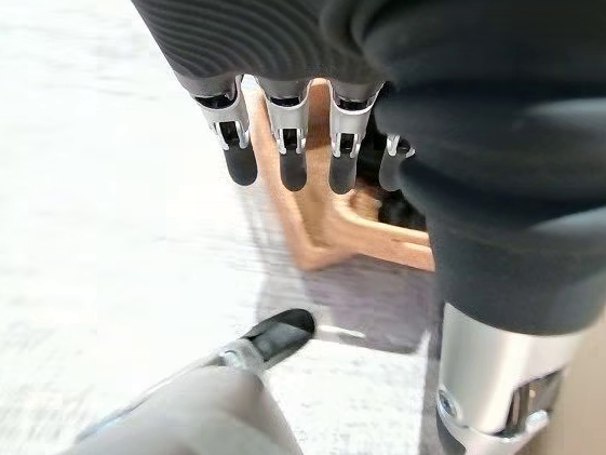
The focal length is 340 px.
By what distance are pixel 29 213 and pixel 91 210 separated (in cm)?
10.2

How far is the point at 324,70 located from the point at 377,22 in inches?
1.20

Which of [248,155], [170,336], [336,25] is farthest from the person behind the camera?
[170,336]

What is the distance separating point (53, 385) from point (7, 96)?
0.573 meters

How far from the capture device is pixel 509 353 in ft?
0.214

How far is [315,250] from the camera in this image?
0.570 m

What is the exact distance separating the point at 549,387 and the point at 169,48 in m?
0.119

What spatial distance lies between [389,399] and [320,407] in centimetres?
12.0

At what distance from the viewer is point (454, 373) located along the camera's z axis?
76mm

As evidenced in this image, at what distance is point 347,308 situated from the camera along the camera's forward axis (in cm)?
60.0

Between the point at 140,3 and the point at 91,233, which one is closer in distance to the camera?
the point at 140,3

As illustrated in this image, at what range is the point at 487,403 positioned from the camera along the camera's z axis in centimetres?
7.2

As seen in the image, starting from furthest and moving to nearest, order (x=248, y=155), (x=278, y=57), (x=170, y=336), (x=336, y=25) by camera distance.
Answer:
1. (x=170, y=336)
2. (x=248, y=155)
3. (x=278, y=57)
4. (x=336, y=25)

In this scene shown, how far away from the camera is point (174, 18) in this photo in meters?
0.080

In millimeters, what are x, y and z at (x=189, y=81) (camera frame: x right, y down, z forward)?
(-34, -43, 106)

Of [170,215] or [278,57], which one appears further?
[170,215]

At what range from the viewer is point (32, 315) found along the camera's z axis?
55.9cm

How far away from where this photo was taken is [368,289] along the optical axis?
24.21 inches

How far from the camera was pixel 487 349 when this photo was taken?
68 mm

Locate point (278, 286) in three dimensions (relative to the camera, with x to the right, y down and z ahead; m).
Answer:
(-0.045, 0.108, 0.606)

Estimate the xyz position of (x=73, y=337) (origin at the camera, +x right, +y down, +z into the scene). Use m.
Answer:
(-0.372, 0.180, 0.549)

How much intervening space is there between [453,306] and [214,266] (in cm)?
57.5
